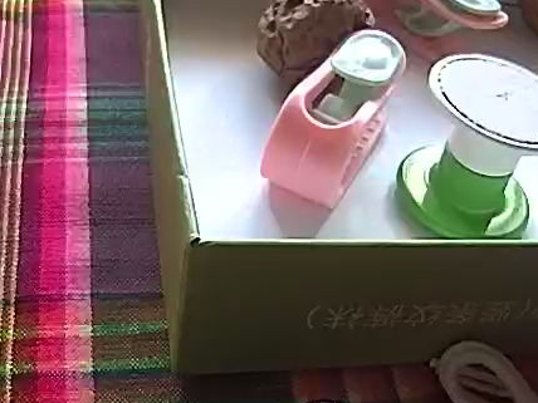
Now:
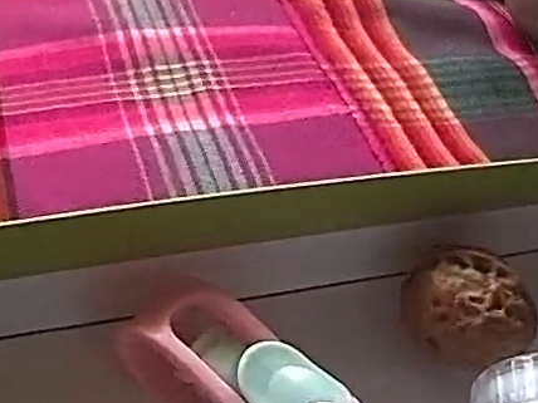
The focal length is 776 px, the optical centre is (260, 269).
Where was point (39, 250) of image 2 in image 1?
out of view
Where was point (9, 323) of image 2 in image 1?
out of view
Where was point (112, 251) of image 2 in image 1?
out of view
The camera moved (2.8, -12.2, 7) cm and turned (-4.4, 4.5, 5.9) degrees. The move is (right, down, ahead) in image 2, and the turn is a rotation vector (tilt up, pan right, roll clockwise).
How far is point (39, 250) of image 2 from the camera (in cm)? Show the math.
Same point in image 1: out of view, so can't triangulate
Depth: about 13.9 cm
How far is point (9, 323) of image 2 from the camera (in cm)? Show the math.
Same point in image 1: out of view, so can't triangulate
Depth: about 15.1 cm
